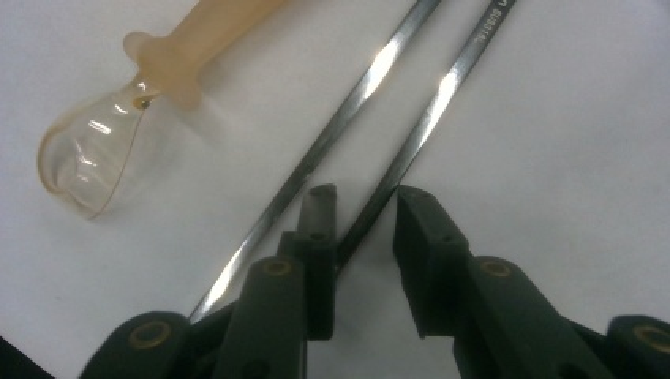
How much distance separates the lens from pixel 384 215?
4.33 inches

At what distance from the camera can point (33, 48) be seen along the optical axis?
105mm

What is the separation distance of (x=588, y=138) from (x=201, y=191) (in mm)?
124

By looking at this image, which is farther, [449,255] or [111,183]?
[111,183]

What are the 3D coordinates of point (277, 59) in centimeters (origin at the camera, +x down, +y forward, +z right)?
(-4.0, 10.6, -1.8)

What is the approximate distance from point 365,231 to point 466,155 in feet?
0.13

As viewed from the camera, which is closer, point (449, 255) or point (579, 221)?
point (449, 255)

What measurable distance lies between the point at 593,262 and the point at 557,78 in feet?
0.20

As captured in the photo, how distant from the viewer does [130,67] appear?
0.349ft

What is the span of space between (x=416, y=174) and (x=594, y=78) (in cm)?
6.4

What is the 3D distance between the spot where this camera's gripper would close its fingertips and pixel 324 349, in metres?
0.05

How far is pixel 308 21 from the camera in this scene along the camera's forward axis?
106mm

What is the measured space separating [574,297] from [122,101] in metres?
0.16

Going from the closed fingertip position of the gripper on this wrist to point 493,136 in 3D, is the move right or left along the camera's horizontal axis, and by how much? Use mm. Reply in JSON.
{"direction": "right", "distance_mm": 42}

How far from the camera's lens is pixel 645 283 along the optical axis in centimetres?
11.2

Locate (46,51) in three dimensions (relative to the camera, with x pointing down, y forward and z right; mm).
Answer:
(-43, 106, -89)

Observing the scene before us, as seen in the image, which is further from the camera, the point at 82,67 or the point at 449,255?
the point at 82,67

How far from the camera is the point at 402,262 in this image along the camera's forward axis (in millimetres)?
86

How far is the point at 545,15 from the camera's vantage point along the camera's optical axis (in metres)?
0.11

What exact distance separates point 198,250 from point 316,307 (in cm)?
5.9

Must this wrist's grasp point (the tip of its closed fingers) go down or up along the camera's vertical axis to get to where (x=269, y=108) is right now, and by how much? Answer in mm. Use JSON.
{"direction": "up", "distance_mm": 32}

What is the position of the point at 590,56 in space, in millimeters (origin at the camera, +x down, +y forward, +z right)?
(-42, 107, 80)

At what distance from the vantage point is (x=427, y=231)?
0.07m

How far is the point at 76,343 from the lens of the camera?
0.11m

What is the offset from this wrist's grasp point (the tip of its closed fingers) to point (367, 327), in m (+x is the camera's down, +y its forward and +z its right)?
(0.039, 0.000, 0.002)
